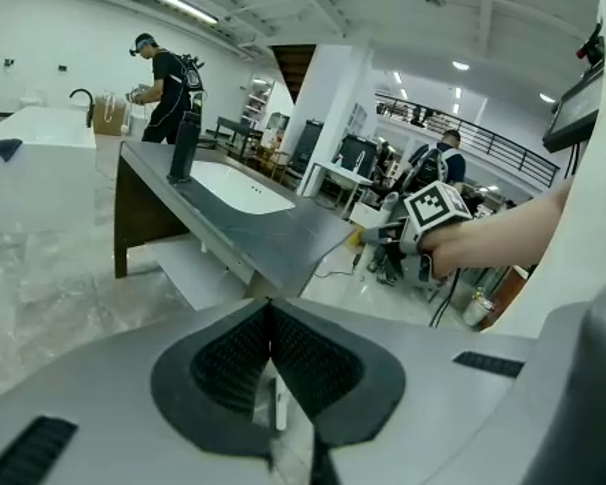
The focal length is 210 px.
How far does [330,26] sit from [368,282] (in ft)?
11.815

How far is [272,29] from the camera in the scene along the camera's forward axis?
8.683 feet

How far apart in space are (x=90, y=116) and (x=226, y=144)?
2687 mm

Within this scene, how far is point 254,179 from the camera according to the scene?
0.796 m

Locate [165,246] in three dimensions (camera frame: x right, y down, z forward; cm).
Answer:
(-71.2, 4.8, 95.6)

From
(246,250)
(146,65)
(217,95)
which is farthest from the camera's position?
(217,95)

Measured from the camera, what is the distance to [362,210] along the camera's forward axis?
2.435 meters

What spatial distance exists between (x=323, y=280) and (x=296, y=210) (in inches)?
47.15

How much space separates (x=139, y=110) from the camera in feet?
9.175

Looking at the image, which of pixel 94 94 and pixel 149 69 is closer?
pixel 94 94

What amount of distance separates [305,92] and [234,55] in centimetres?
271.0

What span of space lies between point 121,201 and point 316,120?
3.314m

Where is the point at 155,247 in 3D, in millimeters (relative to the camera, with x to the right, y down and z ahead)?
(-744, 57, 916)

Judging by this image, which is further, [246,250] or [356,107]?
[356,107]

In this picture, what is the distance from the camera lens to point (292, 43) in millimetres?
2660

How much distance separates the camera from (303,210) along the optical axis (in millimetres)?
663

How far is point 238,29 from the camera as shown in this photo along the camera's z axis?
2.749 metres

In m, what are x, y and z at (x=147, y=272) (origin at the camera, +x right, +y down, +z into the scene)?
(-0.863, 0.210, 0.999)

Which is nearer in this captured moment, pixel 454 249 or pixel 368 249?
pixel 454 249

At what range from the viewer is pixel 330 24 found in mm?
1902

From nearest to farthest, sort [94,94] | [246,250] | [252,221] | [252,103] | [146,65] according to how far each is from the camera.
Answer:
1. [246,250]
2. [252,221]
3. [94,94]
4. [146,65]
5. [252,103]

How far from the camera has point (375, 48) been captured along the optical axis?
2.260 metres

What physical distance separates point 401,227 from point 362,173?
267.4 cm
